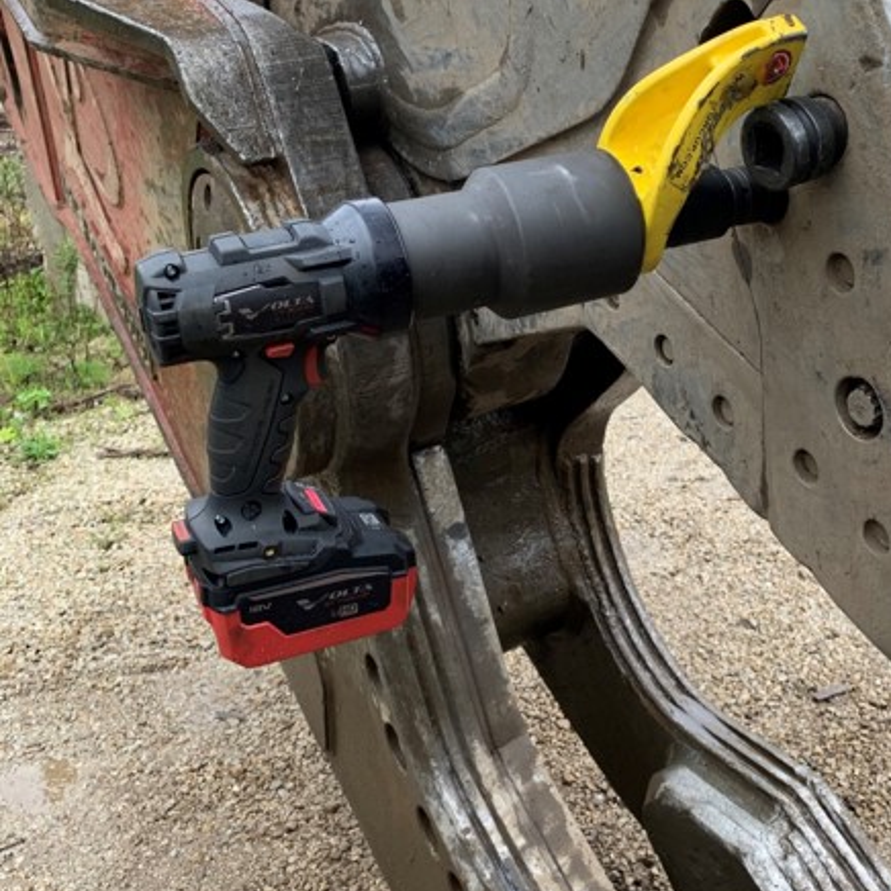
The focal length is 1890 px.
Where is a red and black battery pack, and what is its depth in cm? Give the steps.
Pixel: (301, 577)
Endpoints: (195, 589), (415, 565)
Apparent size = √((415 − 195)² + (589 − 565)²) = 221 px
Actual size ≈ 13.8 cm
Depth = focal length × actual size ÷ apparent size = 1890 × 13.8 ÷ 221 = 118.0 cm
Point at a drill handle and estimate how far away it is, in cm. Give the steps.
Pixel: (256, 417)
Endpoints: (227, 497), (285, 344)
Apparent size = √((285 − 227)² + (497 − 344)²) = 164 px
Actual size ≈ 9.4 cm
Depth = focal length × actual size ÷ apparent size = 1890 × 9.4 ÷ 164 = 108.3 cm
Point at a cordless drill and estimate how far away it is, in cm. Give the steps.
Pixel: (438, 270)
Endpoints: (174, 528), (800, 31)
Apparent size = √((800 − 174)² + (528 − 31)²) = 799 px
Actual size ≈ 43.0 cm
Depth = focal length × actual size ÷ apparent size = 1890 × 43.0 ÷ 799 = 101.7 cm
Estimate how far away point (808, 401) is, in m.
1.096
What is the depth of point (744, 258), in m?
1.115
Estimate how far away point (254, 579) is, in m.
1.146
